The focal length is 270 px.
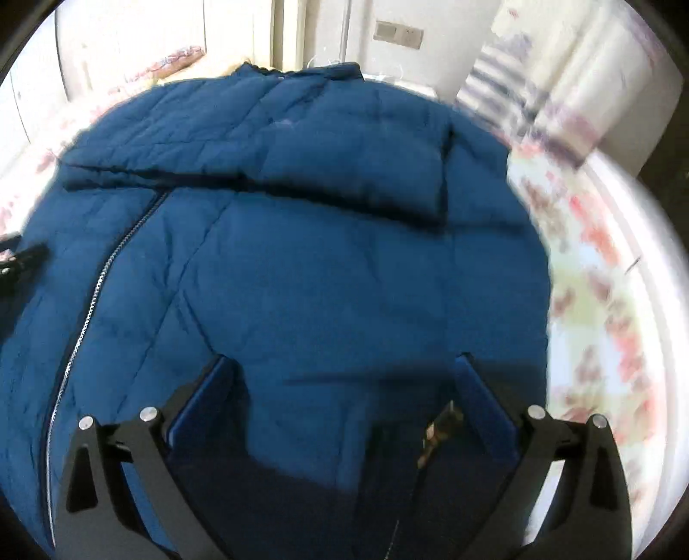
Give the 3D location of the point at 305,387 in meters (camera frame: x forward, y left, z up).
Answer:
(0.096, 0.015, -0.040)

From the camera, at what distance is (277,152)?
130 mm

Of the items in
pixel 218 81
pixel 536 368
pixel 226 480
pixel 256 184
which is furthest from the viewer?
pixel 218 81

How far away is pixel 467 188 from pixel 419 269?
7.6 centimetres

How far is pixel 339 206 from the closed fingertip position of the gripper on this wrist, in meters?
0.079

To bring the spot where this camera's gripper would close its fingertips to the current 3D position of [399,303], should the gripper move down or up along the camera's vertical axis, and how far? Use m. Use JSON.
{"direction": "up", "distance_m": 0.028}

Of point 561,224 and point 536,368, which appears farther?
point 561,224

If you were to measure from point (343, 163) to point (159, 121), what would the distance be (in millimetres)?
171

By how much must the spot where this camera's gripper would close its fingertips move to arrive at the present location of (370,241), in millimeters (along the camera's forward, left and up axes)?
(3, -12, 58)

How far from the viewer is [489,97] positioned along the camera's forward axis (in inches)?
20.54

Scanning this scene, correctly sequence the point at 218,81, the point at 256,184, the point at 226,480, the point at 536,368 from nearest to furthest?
the point at 226,480 → the point at 536,368 → the point at 256,184 → the point at 218,81

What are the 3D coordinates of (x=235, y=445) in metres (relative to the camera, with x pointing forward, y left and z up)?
(0.084, 0.043, -0.064)

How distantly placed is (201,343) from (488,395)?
11.4cm

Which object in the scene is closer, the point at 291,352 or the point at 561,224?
the point at 291,352

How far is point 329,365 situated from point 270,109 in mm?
167

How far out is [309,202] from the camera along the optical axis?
0.465 feet

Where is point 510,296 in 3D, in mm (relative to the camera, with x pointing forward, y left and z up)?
(123, -89, -7)

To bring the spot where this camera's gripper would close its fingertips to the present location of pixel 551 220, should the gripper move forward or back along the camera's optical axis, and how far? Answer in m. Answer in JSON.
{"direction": "forward", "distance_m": 0.080}

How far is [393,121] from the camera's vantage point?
5.64 inches

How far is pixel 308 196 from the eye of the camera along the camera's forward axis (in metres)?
0.141

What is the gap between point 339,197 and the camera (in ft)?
0.443

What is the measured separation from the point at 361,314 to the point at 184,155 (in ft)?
0.485

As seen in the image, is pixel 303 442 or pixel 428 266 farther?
pixel 428 266

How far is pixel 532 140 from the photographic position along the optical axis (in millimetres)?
319

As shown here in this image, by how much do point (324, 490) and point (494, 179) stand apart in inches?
8.25

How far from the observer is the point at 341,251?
0.418 ft

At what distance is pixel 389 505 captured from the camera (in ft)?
0.253
